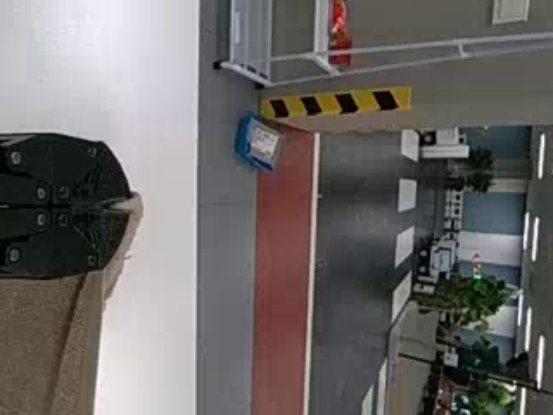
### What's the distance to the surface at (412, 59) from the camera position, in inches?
around 66.9 in

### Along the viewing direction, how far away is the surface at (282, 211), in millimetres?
around 2519 mm

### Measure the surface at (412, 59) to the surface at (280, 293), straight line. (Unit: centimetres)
around 163.7 cm

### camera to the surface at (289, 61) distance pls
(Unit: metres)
around 1.951 m

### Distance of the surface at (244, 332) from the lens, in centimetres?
around 216.5 cm

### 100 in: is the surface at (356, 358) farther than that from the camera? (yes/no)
yes

